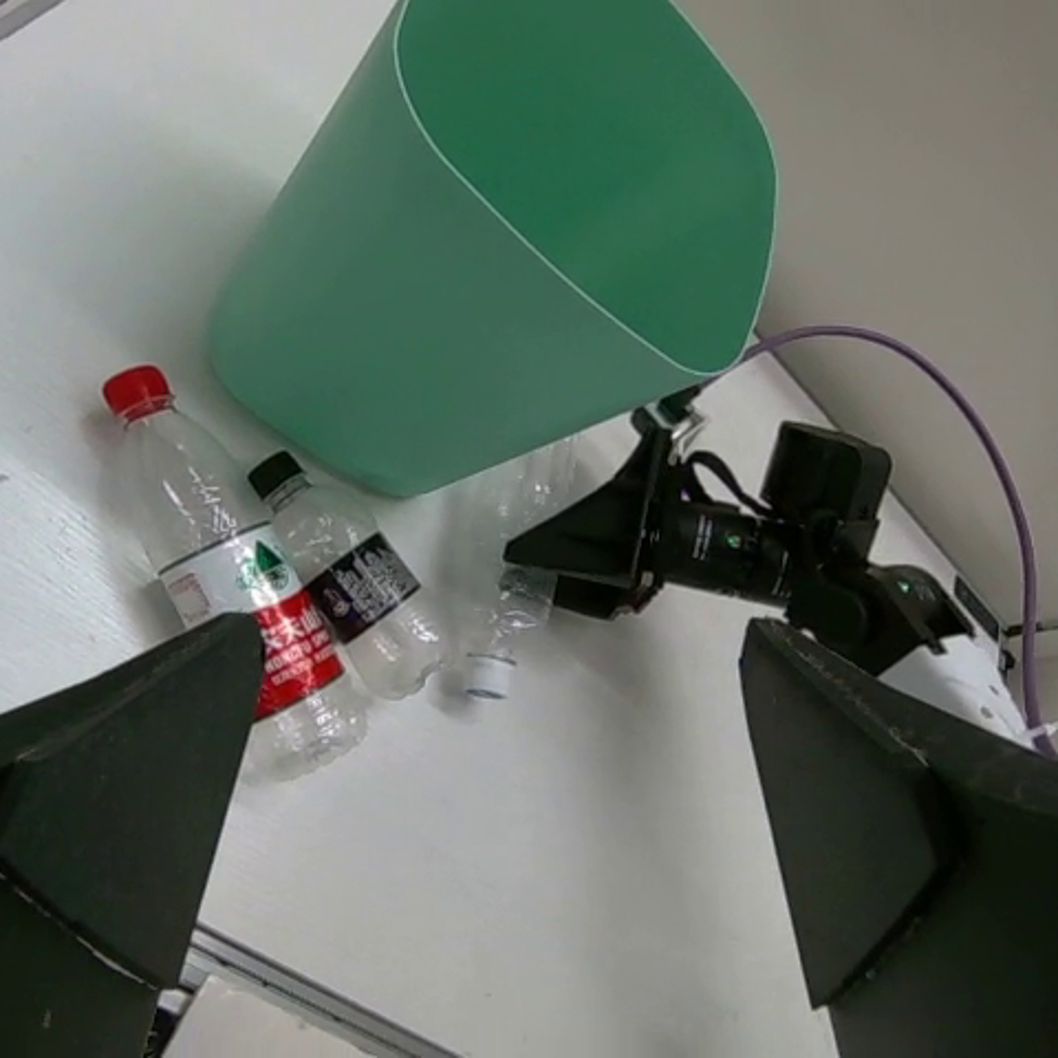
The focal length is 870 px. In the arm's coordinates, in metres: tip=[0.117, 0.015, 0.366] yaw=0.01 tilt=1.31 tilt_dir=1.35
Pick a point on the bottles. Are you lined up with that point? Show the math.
Bottles: pixel (225, 574)
Going straight down, the gripper lands at: (41, 761)
Gap right in the picture ≈ 0.057 m
Gap up in the picture ≈ 0.090 m
Picture right, in the arm's axes = (cos(yaw), sin(yaw)) = (cos(0.01), sin(0.01)) = (1.000, 0.010)
Picture up, in the arm's axes = (-sin(yaw), cos(yaw)) = (-0.010, 1.000)
Move = gap right × picture right + gap up × picture up = 0.057 × (1.000, 0.010) + 0.090 × (-0.010, 1.000) = (0.056, 0.091) m
Target = tip + move = (0.117, 0.015) + (0.056, 0.091) = (0.173, 0.106) m
Distance to move = √(0.056² + 0.091²) = 0.107 m
Lined up (within 0.02 m)? 0.107 ≥ 0.02, so no
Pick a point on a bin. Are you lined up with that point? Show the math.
Bin: pixel (501, 243)
Going straight down, the gripper lands at: (41, 761)
Gap right in the picture ≈ 0.077 m
Gap up in the picture ≈ 0.180 m
Picture right, in the arm's axes = (cos(yaw), sin(yaw)) = (cos(0.01), sin(0.01)) = (1.000, 0.010)
Picture up, in the arm's axes = (-sin(yaw), cos(yaw)) = (-0.010, 1.000)
Move = gap right × picture right + gap up × picture up = 0.077 × (1.000, 0.010) + 0.180 × (-0.010, 1.000) = (0.075, 0.181) m
Target = tip + move = (0.117, 0.015) + (0.075, 0.181) = (0.192, 0.196) m
Distance to move = √(0.075² + 0.181²) = 0.196 m
Lined up (within 0.02 m)? 0.196 ≥ 0.02, so no
